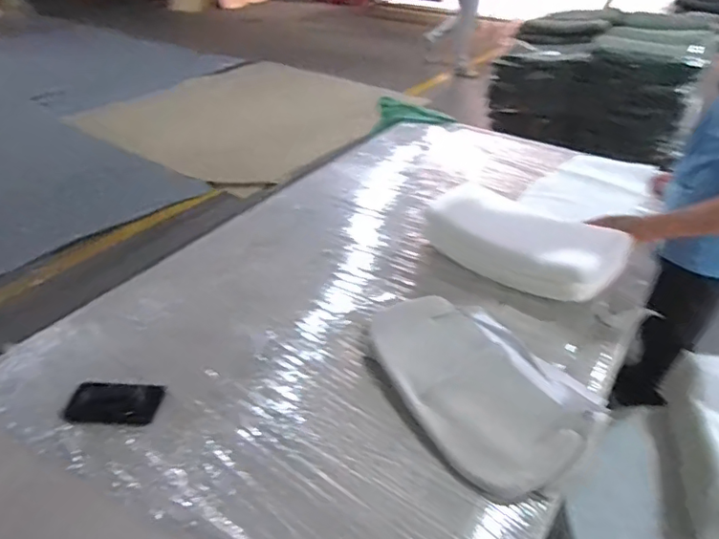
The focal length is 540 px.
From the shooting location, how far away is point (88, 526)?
0.784 m

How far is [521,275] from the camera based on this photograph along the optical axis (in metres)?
1.230

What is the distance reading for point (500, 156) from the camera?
1884 mm

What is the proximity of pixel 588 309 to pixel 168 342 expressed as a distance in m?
0.872

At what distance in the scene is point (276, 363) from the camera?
1.009m

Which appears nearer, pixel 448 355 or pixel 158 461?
pixel 158 461

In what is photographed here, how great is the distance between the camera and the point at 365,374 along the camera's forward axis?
102.3 centimetres

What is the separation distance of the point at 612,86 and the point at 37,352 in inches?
93.91

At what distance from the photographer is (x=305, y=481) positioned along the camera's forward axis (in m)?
0.841

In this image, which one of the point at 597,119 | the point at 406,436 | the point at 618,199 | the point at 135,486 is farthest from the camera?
the point at 597,119

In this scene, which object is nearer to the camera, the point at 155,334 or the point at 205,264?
the point at 155,334

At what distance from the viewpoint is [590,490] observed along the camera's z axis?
52.55 inches

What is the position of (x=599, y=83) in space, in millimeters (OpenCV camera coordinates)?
(1061, -820, 2384)

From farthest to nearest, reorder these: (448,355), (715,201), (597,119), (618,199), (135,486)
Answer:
(597,119), (618,199), (715,201), (448,355), (135,486)

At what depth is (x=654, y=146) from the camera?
2.319m

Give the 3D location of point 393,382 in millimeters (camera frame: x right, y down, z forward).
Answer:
(63, 213, 1012)

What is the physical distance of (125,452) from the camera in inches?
34.34

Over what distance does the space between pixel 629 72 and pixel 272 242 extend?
5.910 ft

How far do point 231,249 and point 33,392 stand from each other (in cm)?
53.7

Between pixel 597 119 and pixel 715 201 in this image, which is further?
pixel 597 119

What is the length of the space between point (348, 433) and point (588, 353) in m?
0.530

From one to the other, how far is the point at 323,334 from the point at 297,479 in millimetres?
298

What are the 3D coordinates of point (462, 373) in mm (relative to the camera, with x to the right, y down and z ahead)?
(193, 196, 1017)
